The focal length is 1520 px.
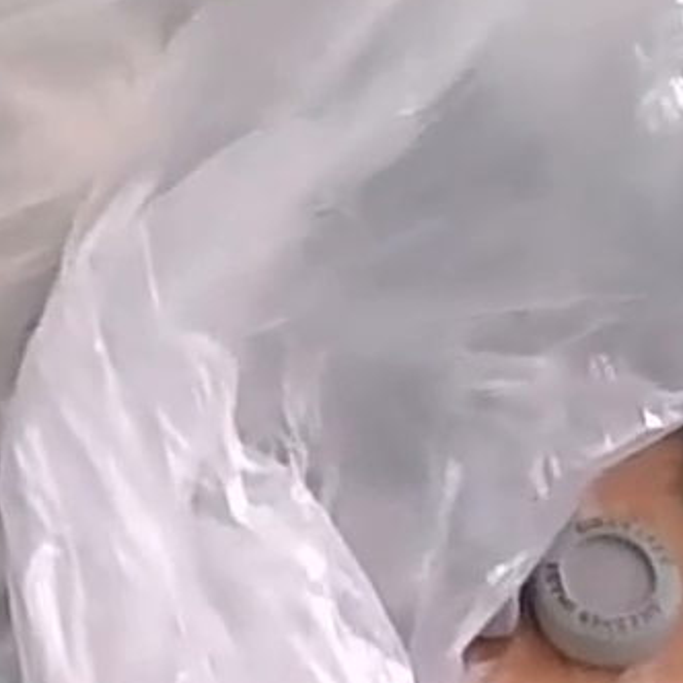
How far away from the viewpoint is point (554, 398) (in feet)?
1.478

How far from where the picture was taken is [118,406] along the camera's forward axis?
14.96 inches

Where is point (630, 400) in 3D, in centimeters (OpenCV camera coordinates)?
(8.7, 1.8, 45.1)

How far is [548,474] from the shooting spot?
1.410 feet

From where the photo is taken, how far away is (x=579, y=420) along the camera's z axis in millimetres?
447

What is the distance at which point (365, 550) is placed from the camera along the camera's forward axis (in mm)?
449

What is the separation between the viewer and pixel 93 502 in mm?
391

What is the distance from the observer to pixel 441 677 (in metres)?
0.430

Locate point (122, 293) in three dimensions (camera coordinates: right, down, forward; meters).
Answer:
(-0.054, -0.012, 0.387)

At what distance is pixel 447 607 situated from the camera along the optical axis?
1.421ft

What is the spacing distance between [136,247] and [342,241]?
98 millimetres

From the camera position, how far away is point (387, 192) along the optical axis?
47.3 cm

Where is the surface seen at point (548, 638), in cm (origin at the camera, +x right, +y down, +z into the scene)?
(7.1, 10.3, 52.3)

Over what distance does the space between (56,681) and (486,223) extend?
0.197 metres
